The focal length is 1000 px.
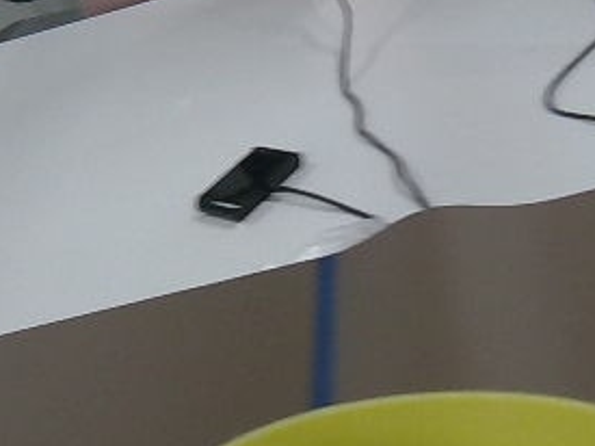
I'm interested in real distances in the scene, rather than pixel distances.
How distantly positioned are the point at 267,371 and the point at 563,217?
149 mm

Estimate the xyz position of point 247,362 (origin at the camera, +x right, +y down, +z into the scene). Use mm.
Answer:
(-22, 63, 456)

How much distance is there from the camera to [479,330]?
1.309ft

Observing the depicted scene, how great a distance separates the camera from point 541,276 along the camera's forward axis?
41.2 centimetres

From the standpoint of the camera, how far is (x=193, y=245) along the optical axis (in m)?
0.606

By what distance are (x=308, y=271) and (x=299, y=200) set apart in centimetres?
13.3

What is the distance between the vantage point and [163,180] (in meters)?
0.695

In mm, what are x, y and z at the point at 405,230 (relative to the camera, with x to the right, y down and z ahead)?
(53, 4, 490)

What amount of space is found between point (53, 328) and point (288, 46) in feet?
1.288

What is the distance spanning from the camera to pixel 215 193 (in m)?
0.639

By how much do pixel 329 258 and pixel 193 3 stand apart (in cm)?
46.1

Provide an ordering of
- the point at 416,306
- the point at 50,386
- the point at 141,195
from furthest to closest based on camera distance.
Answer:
the point at 141,195 > the point at 50,386 > the point at 416,306

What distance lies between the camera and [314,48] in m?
0.817

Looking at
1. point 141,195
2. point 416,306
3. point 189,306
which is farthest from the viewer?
point 141,195

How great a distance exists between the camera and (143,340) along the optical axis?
0.489m

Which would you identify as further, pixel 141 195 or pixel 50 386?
pixel 141 195

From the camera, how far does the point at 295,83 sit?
0.779 m

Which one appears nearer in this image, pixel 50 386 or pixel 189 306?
pixel 50 386

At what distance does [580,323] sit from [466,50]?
15.82 inches

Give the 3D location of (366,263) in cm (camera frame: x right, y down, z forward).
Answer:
(3.3, 1.9, 47.8)

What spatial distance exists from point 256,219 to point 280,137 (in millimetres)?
114

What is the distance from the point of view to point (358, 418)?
15.9cm
